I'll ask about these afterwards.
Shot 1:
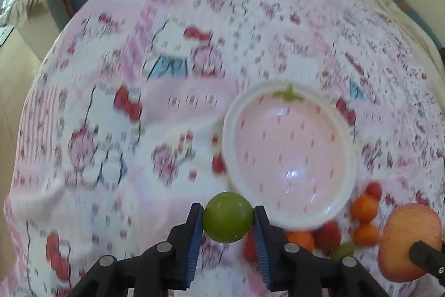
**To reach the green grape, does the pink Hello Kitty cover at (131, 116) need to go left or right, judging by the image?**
right

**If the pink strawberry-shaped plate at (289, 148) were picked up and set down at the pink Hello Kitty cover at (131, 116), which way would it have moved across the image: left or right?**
left

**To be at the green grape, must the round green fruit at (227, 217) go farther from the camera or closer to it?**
farther

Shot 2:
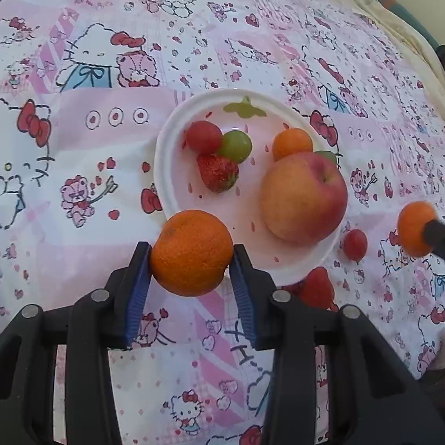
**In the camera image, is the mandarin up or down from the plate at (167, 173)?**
down

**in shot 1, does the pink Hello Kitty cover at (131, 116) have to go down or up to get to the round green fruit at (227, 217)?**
down

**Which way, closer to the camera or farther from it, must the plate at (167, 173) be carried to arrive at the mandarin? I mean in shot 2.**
closer

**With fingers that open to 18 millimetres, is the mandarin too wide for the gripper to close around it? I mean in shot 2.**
yes

